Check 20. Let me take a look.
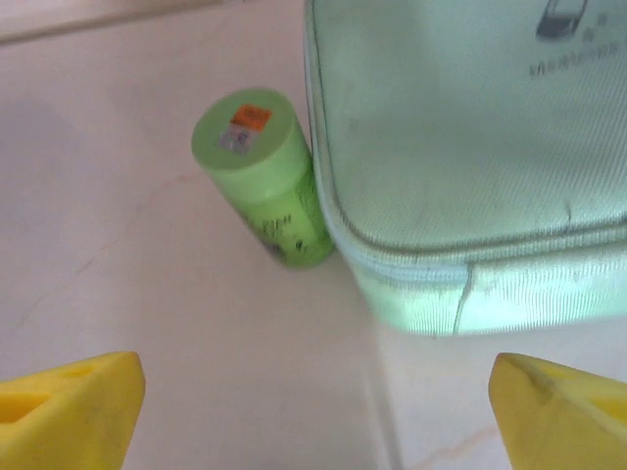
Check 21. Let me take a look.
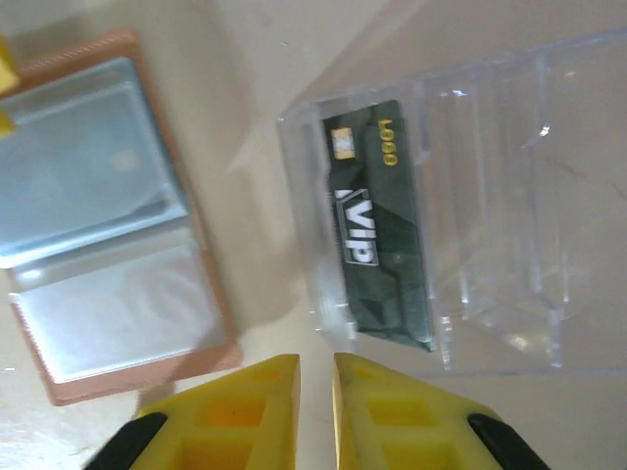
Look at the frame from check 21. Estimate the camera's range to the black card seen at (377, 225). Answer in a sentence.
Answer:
It's roughly 14.1 cm from the lens.
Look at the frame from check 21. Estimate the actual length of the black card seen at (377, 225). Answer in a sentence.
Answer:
It's 8.8 cm long.
